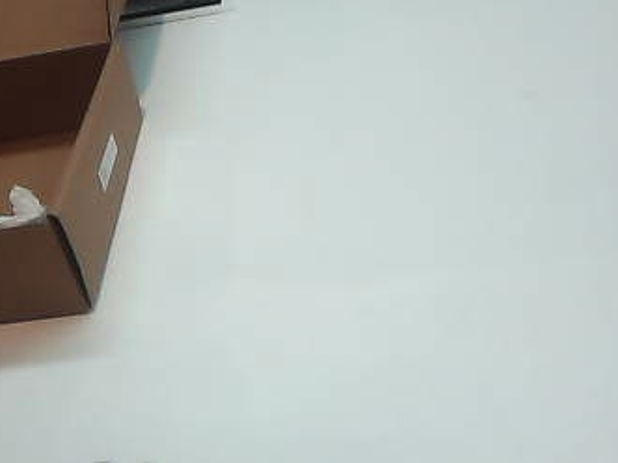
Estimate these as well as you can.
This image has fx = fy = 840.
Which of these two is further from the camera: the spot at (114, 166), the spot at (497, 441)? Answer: the spot at (114, 166)
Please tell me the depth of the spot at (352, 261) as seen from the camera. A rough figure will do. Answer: 42 centimeters
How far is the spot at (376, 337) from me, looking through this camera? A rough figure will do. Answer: 38 centimeters
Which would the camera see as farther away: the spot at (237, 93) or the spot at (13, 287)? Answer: the spot at (237, 93)
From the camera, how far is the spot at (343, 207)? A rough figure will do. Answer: 46 centimeters
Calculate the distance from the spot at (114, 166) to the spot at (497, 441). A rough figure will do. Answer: 26 centimeters
